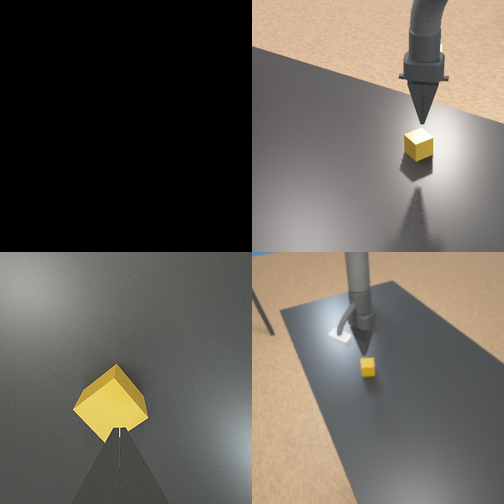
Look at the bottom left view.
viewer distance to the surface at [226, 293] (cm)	16.2
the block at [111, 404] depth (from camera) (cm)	14.7
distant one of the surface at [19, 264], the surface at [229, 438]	surface at [229, 438]
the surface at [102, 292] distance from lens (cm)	16.1
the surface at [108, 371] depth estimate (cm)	17.5
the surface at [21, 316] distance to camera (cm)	16.6
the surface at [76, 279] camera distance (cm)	15.8
